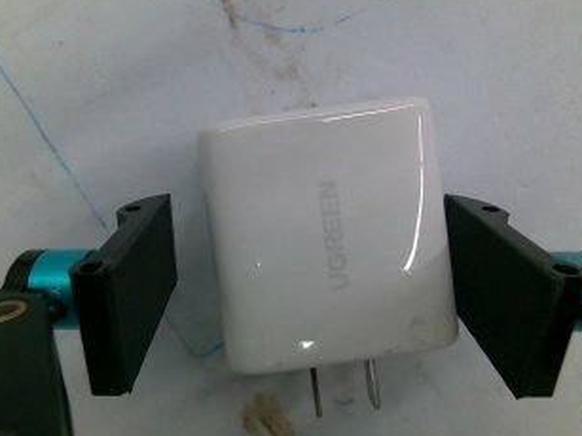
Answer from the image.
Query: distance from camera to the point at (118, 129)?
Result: 102 millimetres
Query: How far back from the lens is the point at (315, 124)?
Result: 77 millimetres
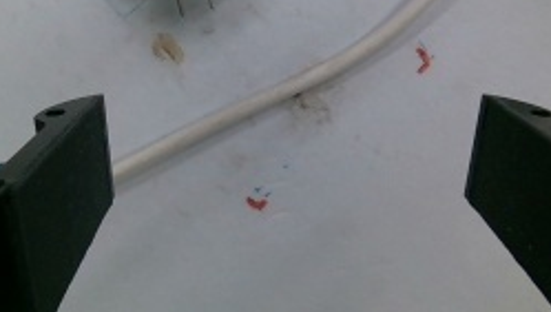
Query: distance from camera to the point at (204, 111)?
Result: 214 millimetres
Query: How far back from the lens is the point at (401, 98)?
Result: 215 millimetres
